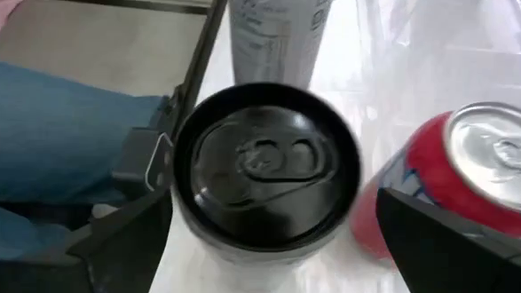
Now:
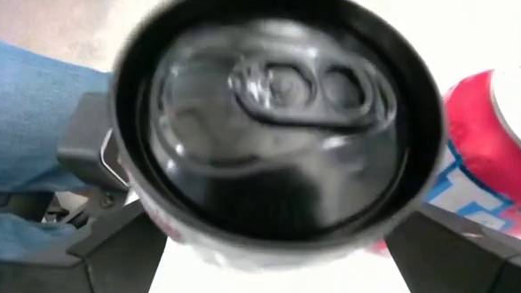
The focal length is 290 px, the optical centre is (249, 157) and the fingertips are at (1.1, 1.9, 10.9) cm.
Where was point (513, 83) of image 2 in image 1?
[460, 126]
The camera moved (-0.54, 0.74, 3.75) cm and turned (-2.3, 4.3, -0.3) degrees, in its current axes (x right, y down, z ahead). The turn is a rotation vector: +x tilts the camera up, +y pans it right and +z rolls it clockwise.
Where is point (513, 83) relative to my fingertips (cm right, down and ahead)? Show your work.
Same point in image 1: (460, 126)
Lens distortion: small
Corrected for the turn = (460, 126) rotated by (2.3, -4.3, 0.3) degrees = (429, 117)
Disparity in x = 429 - 513 = -84 px
Pixels from centre = 429 - 249 = 180 px
Depth = (focal length · move right - pixels from centre · move ahead) / disparity = (290 · (-0.54) - 180 · 3.75) / (-84) = (-156.6 - 675) / (-84) = -831.6 / (-84) = 9.9 cm
Right of the camera = (x - centre x) · depth / focal length = (513 - 249) · 9.9 / 290 = 9.0 cm
Down from the camera = (y - centre y) · depth / focal length = (83 - 157) · 9.9 / 290 = -2.5 cm
From the fingertips = (right, down, depth) - fingertips = (9.0, -2.5, 9.9) - (1.1, 1.9, 10.9) = (7.9, -4.4, -1.0) cm
Would closing now pinch that exact spot? no
